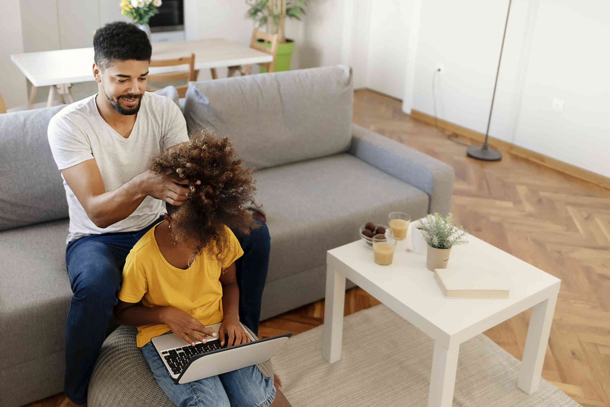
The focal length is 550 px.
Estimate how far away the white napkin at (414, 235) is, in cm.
194.5
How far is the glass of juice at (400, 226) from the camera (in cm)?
195.8
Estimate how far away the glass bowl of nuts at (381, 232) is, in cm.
188.0
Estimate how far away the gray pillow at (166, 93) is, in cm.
227.1
